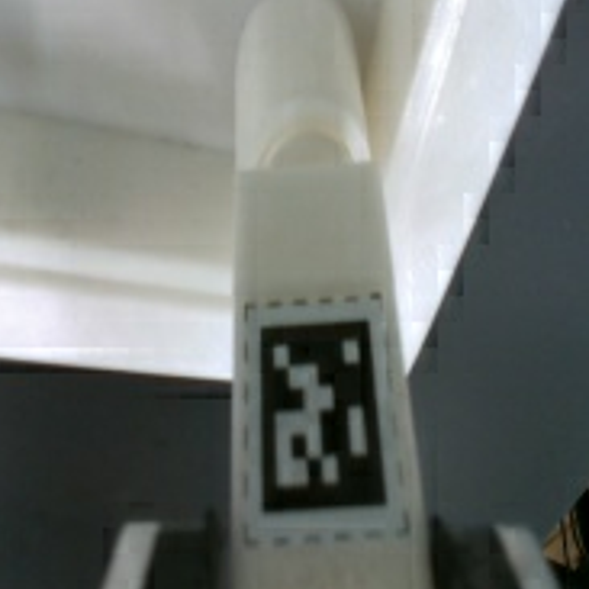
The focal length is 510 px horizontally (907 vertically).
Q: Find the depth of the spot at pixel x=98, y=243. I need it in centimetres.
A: 13.1 cm
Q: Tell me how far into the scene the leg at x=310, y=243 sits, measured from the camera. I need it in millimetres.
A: 83 mm
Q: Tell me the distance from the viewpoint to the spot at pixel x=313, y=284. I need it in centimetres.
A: 8.1 cm
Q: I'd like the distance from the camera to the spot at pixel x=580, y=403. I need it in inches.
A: 9.4 in
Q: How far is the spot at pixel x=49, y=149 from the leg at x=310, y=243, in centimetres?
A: 9.0 cm
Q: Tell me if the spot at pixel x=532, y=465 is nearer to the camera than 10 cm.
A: no
